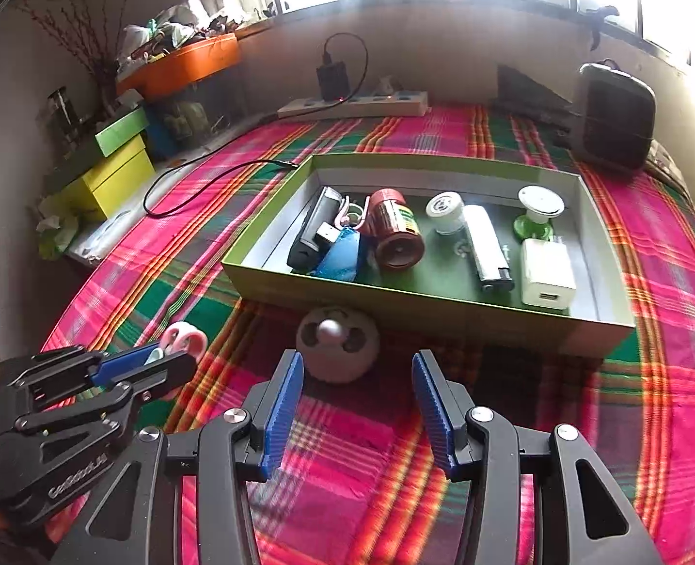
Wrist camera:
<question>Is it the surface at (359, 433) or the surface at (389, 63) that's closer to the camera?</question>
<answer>surface at (359, 433)</answer>
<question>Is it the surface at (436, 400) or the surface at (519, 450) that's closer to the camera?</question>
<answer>surface at (519, 450)</answer>
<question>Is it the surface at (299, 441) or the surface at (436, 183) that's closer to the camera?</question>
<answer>surface at (299, 441)</answer>
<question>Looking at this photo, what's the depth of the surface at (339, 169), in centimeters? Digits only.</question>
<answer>26.3</answer>
